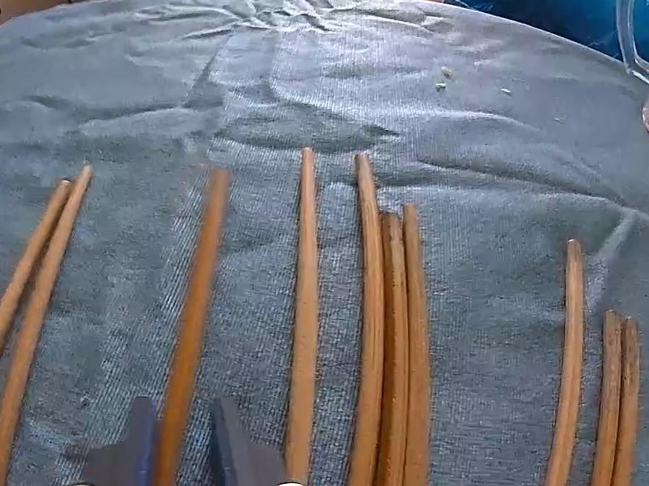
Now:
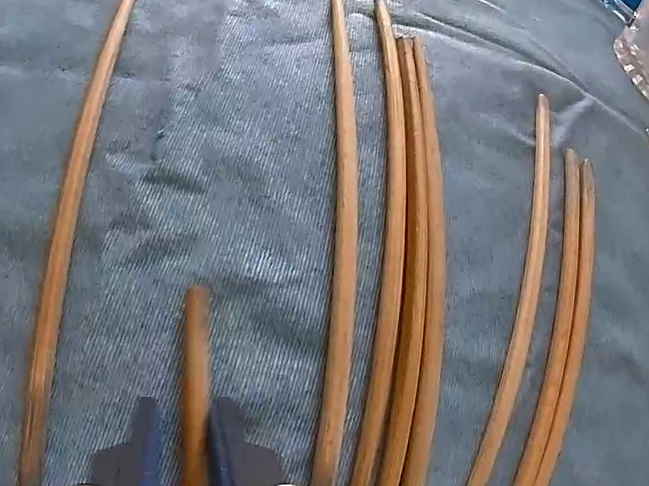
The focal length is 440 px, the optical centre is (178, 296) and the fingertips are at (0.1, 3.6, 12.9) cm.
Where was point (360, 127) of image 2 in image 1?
[325, 368]
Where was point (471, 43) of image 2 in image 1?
[482, 189]
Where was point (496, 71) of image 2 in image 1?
[515, 224]
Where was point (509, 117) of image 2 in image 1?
[532, 291]
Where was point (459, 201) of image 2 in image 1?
[454, 456]
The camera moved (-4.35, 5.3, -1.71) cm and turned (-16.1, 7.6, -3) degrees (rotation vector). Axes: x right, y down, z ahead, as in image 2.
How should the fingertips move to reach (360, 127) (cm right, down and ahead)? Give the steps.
Same point in image 1: (325, 368)
Lens distortion: too large to triangulate
Depth ≈ 15.2 cm
Right of the camera ≈ 7.1 cm
Down from the camera ≈ -6.6 cm
Offset = (right, down, depth) - fingertips = (7.1, -6.6, 15.2) - (0.1, 3.6, 12.9) = (7.0, -10.2, 2.3) cm
If I closed now, would that point be between the fingertips? no
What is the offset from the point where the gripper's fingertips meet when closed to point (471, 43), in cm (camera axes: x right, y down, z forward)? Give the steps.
Same point in image 1: (482, 189)
Lens distortion: too large to triangulate
Depth ≈ 16.5 cm
Right of the camera ≈ 15.5 cm
Down from the camera ≈ -13.4 cm
Offset = (right, down, depth) - fingertips = (15.5, -13.4, 16.5) - (0.1, 3.6, 12.9) = (15.4, -17.0, 3.6) cm
If I closed now, would that point be between the fingertips? no
